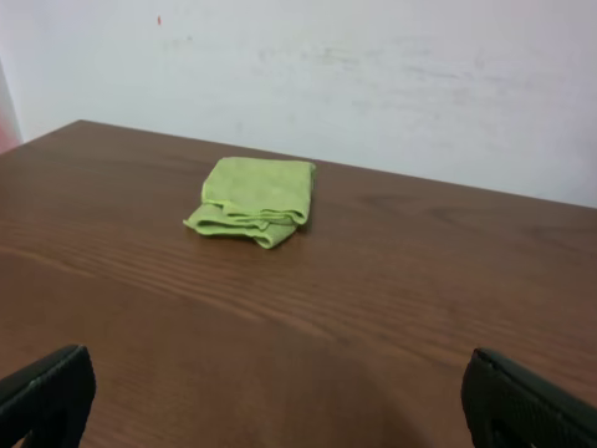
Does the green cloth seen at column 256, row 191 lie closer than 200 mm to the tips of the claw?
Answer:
No
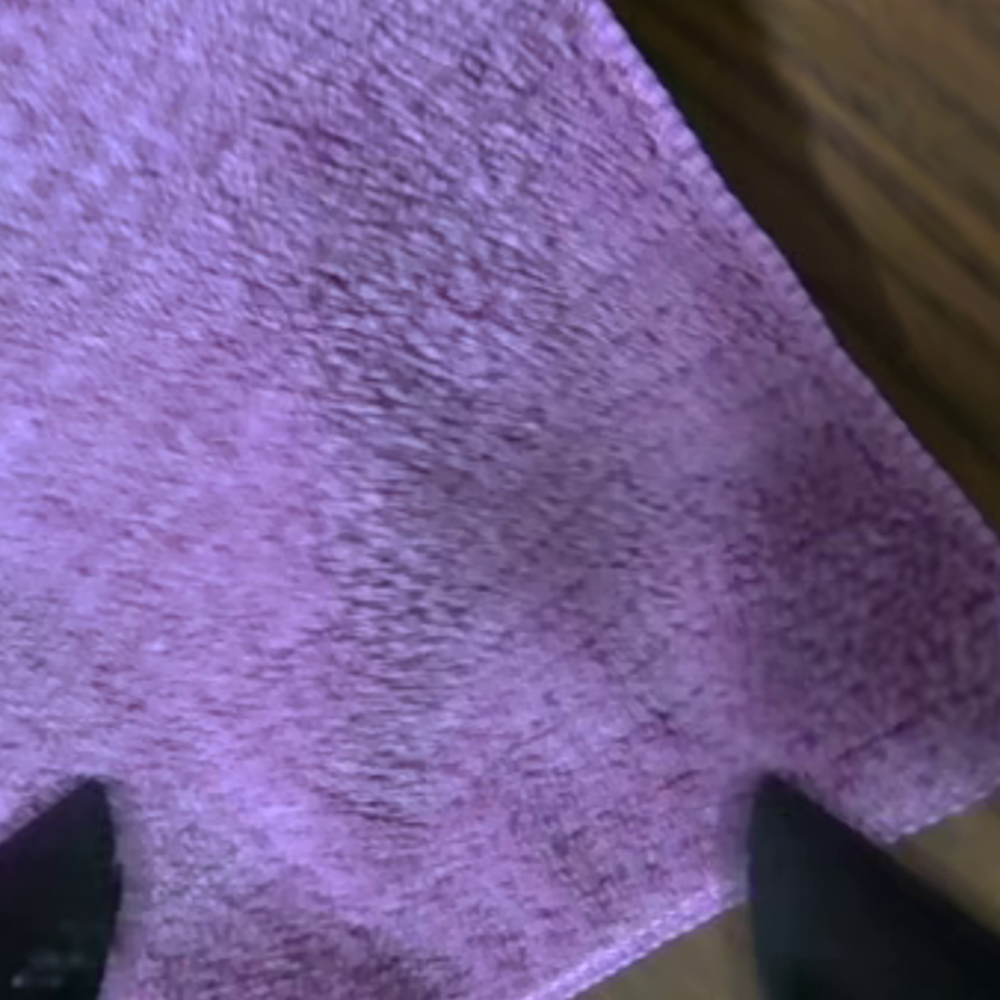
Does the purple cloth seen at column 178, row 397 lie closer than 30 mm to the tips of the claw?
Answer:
No
